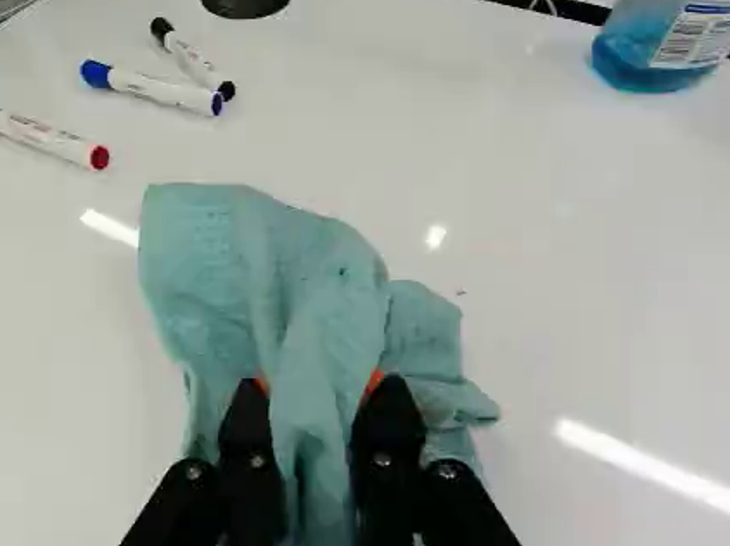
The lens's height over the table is 202mm.
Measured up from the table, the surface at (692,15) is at 61mm.
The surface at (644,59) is 28mm above the table.
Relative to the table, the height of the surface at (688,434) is 0mm.
